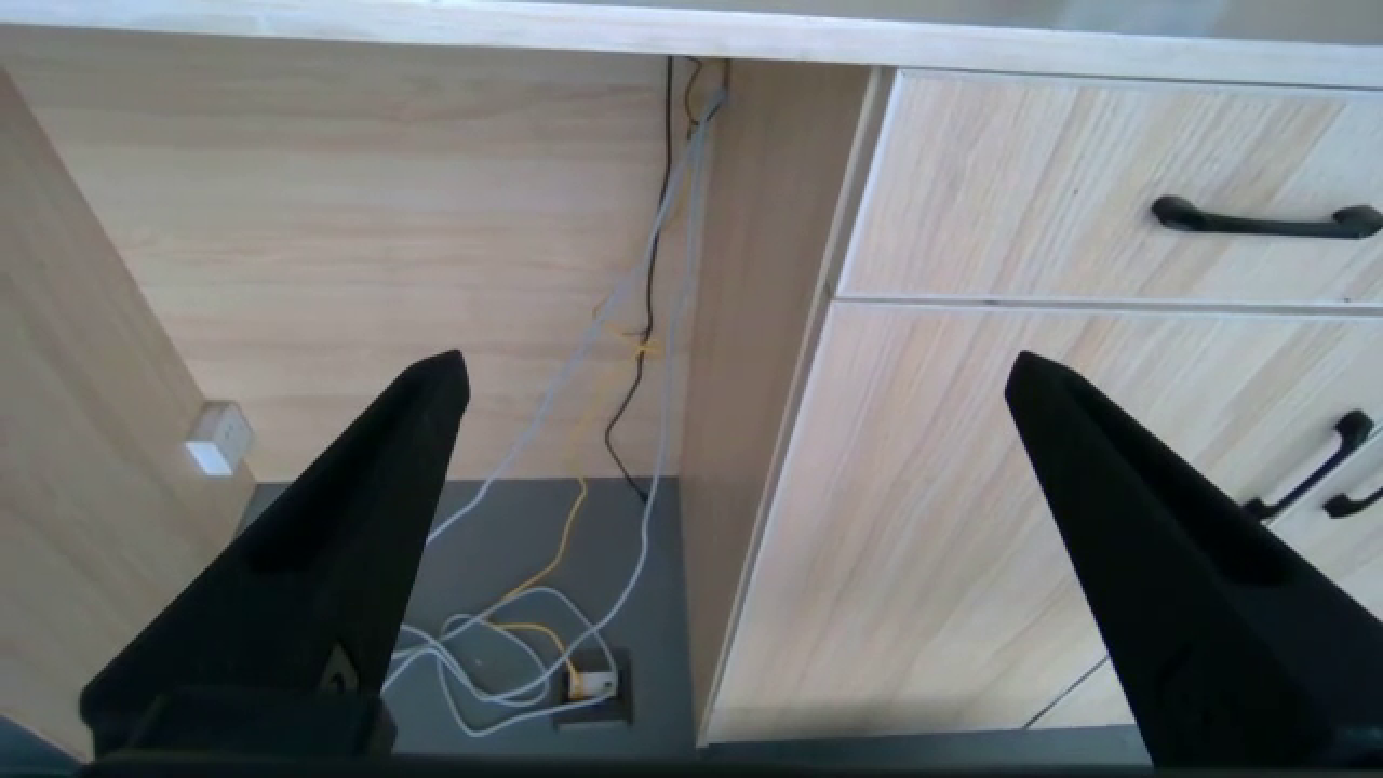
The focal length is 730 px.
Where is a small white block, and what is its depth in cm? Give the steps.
Pixel: (219, 444)
Opposite edges: (203, 473), (237, 405)
Size in the image = sqrt((237 - 203)**2 + (473 - 405)**2) = 76 px
Actual size ~ 11.3 cm
Distance from the camera = focal length * actual size / size in the image = 730 * 11.3 / 76 = 108.5 cm
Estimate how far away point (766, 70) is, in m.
0.561
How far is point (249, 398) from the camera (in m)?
1.139
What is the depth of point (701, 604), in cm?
96.6
